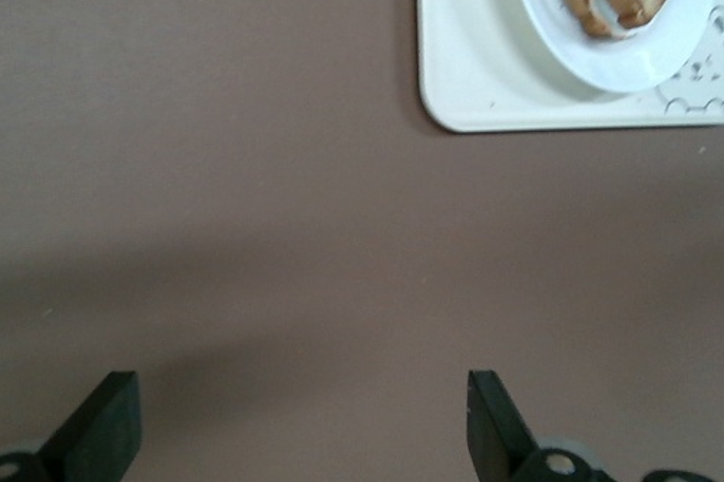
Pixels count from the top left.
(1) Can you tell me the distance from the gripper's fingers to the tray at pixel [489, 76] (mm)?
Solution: 302 mm
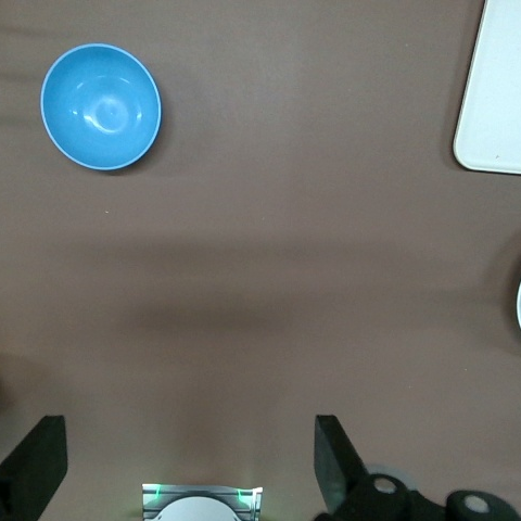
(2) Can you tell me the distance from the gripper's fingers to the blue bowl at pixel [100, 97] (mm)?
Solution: 446 mm
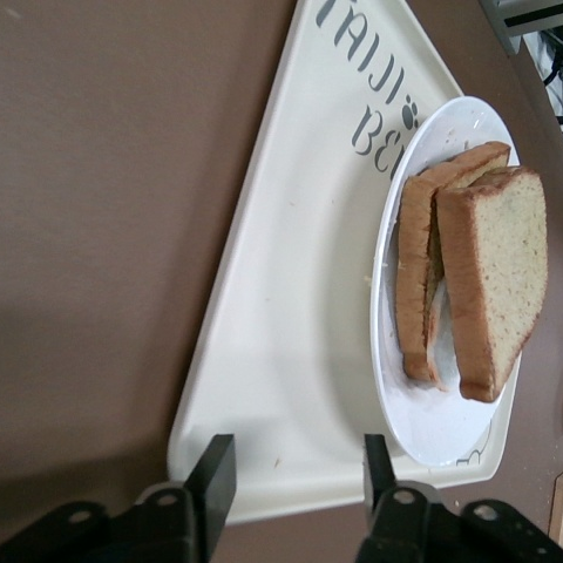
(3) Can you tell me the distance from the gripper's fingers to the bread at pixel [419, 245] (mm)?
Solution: 125 mm
